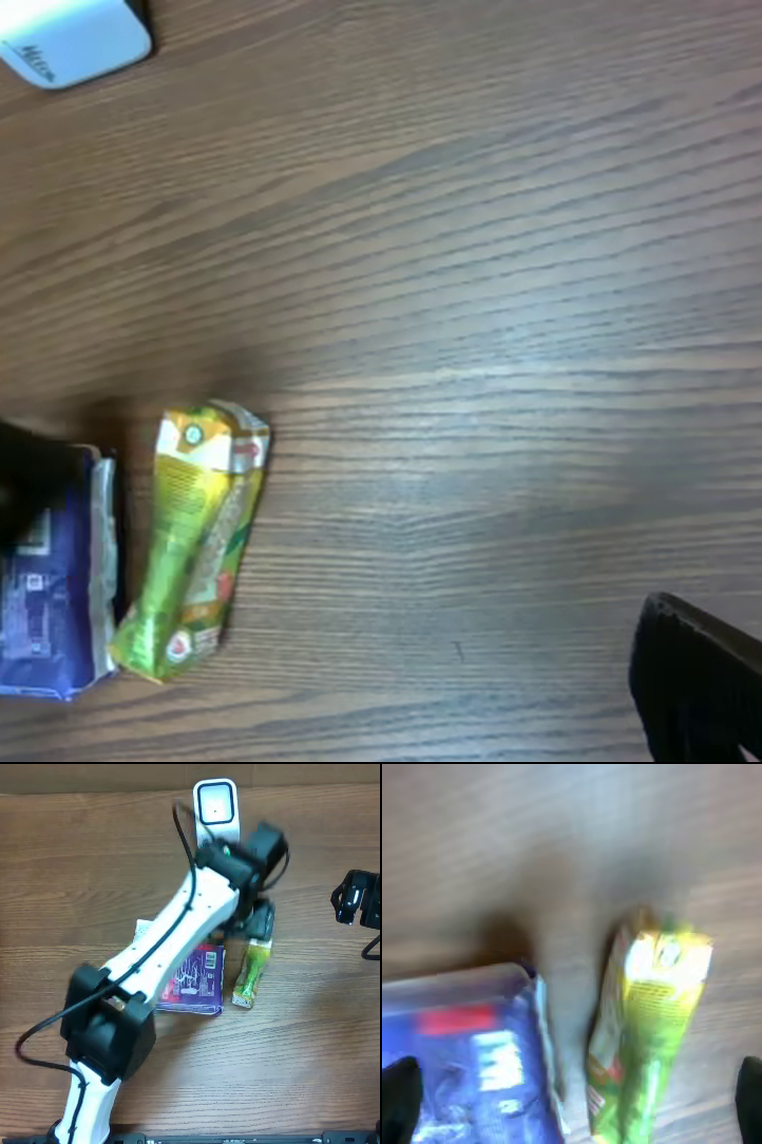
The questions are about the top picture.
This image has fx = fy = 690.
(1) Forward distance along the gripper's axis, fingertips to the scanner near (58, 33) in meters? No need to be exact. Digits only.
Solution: 0.37
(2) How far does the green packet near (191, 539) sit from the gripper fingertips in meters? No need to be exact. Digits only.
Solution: 0.25
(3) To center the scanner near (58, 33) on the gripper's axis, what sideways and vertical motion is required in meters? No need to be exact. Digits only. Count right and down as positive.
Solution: [-0.14, -0.09]
